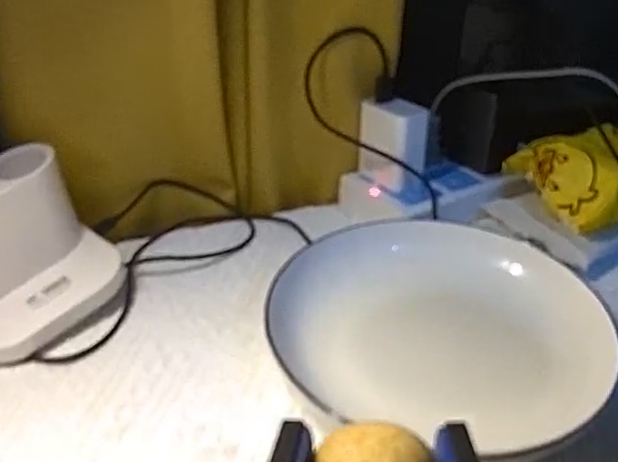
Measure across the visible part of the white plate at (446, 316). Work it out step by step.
Physical size ≈ 17.5 cm
Opposite edges: (271, 284), (616, 384)
Size in pixels = sqrt((616 - 271)^2 + (384 - 284)^2) = 359 px
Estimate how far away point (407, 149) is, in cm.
35.9
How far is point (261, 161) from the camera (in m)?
0.370
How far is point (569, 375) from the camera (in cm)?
26.8
